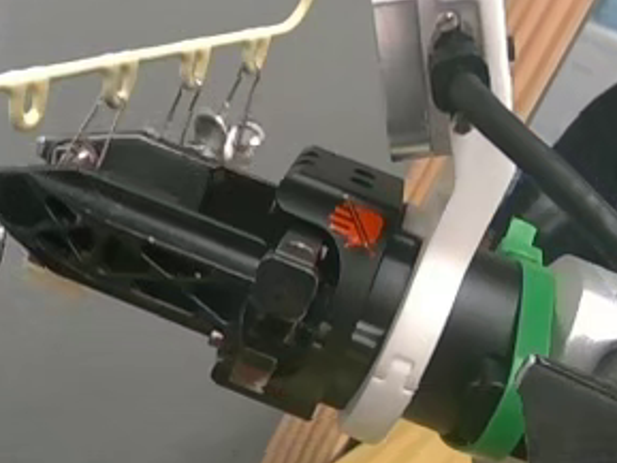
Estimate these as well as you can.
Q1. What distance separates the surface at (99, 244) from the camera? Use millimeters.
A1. 182

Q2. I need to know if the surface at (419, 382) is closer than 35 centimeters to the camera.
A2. Yes

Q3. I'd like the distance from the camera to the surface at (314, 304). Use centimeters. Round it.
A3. 18

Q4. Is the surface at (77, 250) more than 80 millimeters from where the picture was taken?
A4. Yes

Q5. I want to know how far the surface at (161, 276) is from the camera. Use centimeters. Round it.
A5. 18

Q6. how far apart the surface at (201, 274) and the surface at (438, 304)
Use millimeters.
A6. 52

